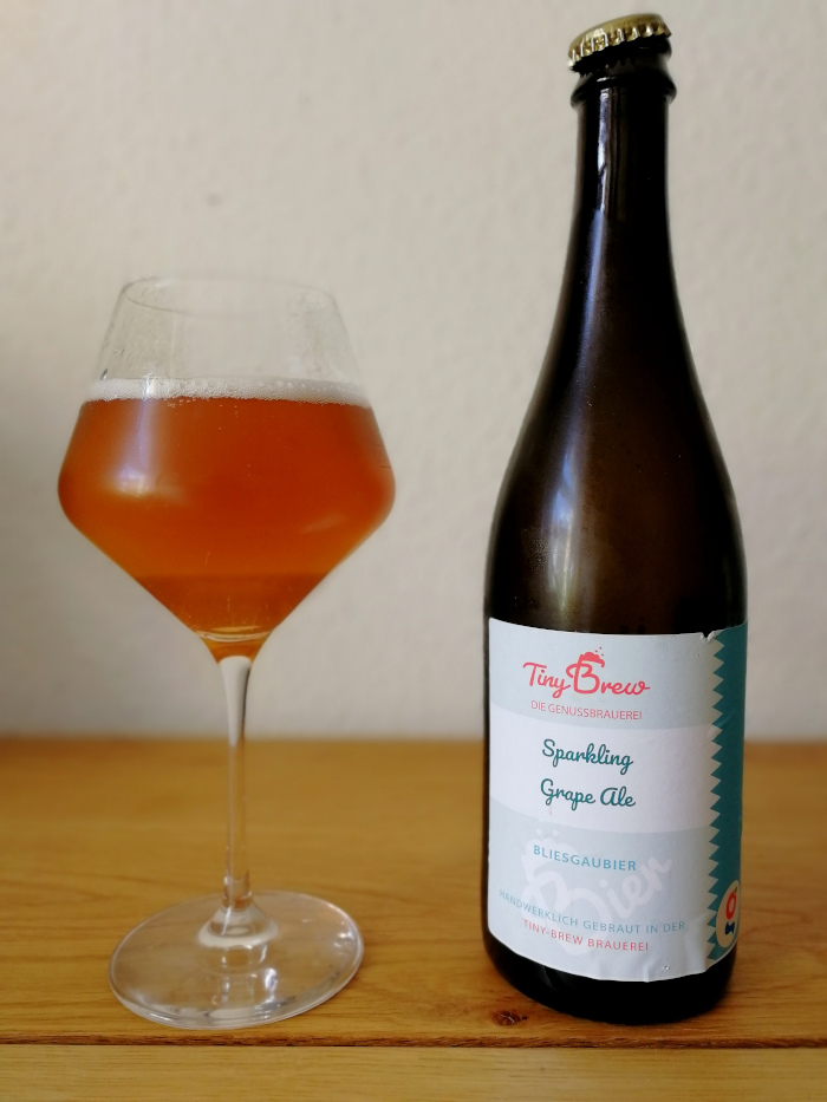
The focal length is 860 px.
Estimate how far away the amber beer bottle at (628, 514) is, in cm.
28.3
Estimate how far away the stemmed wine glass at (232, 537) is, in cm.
28.1
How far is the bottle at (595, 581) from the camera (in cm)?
28.3
